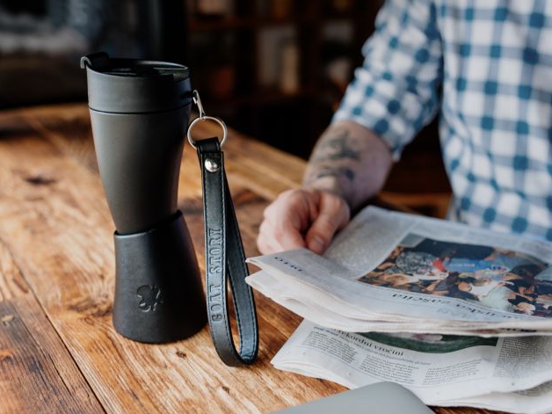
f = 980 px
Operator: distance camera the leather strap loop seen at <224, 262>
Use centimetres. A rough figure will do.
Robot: About 71 cm
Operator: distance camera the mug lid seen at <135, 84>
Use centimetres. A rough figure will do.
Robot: About 67 cm
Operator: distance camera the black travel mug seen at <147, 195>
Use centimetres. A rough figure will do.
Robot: About 71 cm
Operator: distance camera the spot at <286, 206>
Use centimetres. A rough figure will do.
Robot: About 86 cm
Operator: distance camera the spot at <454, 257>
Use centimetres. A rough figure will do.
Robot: About 80 cm
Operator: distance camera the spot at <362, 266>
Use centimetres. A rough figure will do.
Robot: About 79 cm
